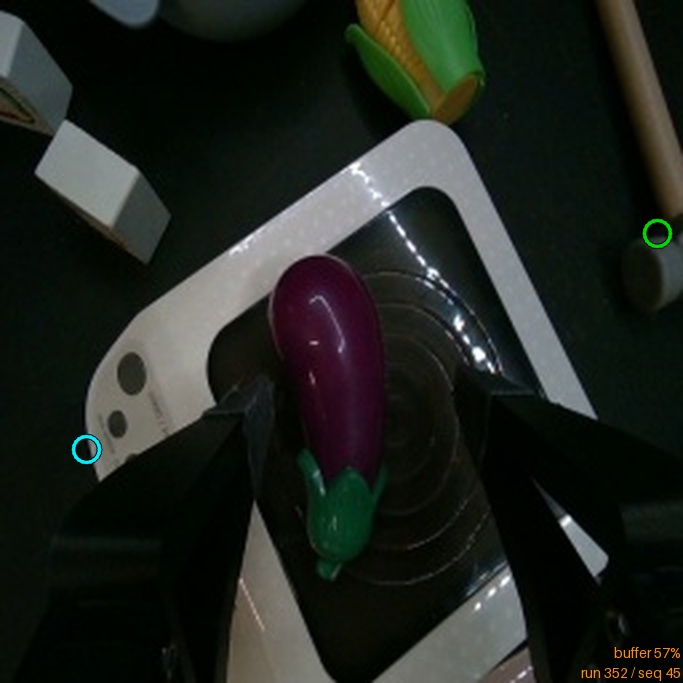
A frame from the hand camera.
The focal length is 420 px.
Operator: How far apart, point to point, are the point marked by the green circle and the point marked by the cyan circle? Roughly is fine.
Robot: around 26 cm
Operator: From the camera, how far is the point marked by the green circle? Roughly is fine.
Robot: around 19 cm
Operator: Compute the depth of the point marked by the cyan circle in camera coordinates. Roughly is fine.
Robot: around 17 cm
